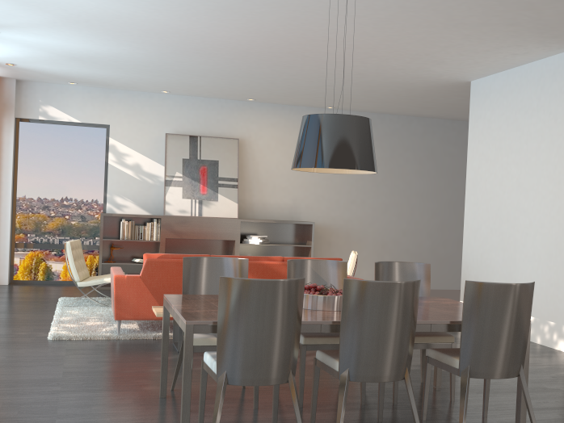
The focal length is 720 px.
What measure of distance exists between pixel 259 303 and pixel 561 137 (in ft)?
16.5

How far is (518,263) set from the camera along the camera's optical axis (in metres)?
8.15

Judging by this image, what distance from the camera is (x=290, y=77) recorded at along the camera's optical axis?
9.82 meters

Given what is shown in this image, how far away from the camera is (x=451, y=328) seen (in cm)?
429

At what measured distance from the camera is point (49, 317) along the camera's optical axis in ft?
26.8

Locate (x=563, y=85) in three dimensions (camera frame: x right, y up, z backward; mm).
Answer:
(2984, 1340, -7514)

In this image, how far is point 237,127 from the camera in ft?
39.8

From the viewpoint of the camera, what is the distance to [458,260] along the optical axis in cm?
1325

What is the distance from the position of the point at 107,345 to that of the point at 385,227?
712 cm

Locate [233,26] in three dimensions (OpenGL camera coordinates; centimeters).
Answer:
(-49, 185, -721)

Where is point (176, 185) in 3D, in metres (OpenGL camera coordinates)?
(-1.69, 0.42, -11.60)

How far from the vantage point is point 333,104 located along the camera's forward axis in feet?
39.5

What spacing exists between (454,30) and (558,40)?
1106mm

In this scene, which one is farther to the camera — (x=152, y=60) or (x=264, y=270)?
(x=152, y=60)

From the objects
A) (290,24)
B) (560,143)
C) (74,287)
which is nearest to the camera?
(290,24)

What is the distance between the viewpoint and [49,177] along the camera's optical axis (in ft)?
37.5

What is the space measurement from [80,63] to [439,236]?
7.04 metres

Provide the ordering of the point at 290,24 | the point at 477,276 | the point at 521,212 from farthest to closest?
1. the point at 477,276
2. the point at 521,212
3. the point at 290,24

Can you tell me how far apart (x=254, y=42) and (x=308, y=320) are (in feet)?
14.9

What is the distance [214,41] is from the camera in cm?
792

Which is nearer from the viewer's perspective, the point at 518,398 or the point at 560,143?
the point at 518,398

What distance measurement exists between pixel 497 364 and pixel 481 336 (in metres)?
0.20

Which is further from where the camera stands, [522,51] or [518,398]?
[522,51]
